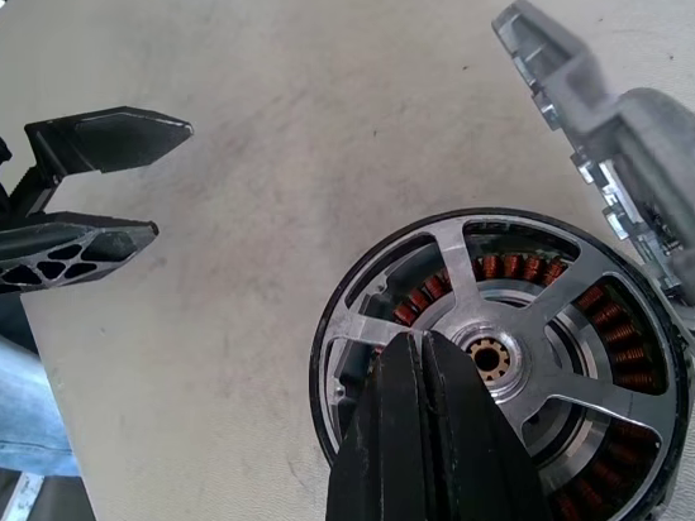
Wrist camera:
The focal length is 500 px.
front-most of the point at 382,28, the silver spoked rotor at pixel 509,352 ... The silver spoked rotor at pixel 509,352
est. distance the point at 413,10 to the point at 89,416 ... 251 mm
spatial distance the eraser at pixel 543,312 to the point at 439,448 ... Can't see any eraser
